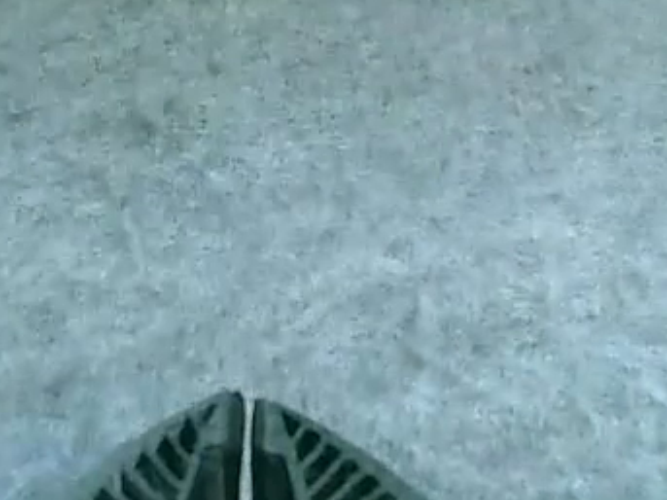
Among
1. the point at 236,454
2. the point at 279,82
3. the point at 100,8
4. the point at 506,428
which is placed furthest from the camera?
the point at 100,8

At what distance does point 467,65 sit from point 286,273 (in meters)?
0.097

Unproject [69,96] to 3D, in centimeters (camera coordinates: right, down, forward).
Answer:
(-8.0, -4.7, 26.4)

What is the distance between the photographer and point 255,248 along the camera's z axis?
22.9cm

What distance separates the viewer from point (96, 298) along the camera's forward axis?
219 mm

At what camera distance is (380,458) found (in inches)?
7.65

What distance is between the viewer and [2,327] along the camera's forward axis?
0.703ft

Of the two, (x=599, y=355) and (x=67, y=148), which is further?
(x=67, y=148)

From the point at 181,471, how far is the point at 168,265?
0.120 m

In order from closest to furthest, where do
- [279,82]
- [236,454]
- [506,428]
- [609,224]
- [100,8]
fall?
[236,454] < [506,428] < [609,224] < [279,82] < [100,8]

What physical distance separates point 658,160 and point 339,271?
3.86 inches

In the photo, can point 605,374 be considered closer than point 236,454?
No

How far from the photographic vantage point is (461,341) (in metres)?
0.213

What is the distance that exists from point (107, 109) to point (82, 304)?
0.070 meters

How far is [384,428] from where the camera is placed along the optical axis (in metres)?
0.198

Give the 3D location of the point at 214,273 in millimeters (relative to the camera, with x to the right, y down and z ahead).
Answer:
(-31, 6, 224)

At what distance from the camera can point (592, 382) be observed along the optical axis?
0.677 feet

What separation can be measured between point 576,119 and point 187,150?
0.374 ft

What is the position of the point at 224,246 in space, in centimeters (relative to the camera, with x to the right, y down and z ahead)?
(-2.9, -0.1, 23.0)

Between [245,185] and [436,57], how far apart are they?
0.078 m

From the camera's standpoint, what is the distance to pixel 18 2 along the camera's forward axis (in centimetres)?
29.2

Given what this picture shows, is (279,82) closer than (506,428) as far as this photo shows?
No

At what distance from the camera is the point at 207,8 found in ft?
0.952
